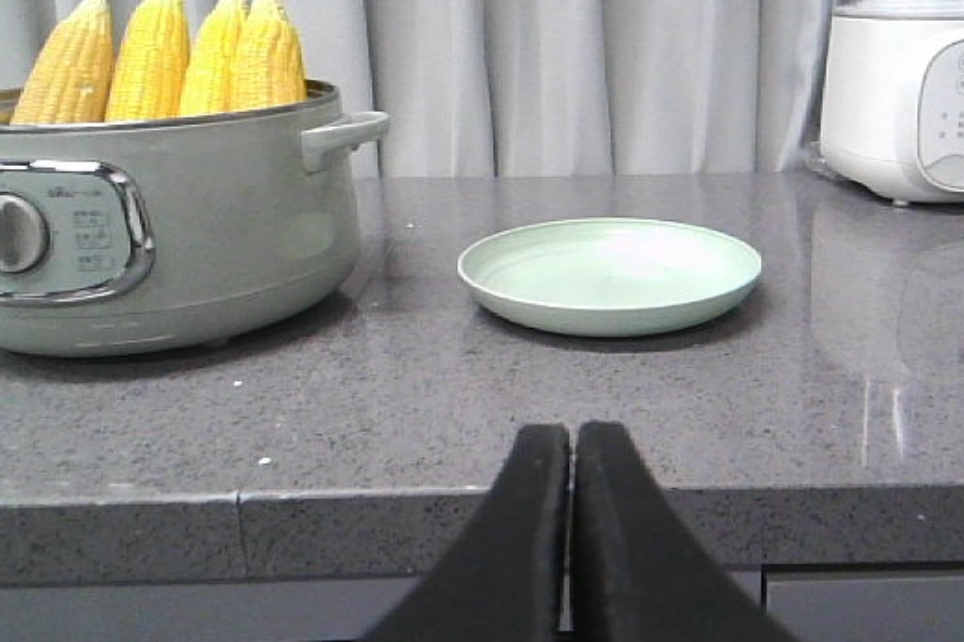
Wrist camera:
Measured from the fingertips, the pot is 16.5 inches away.
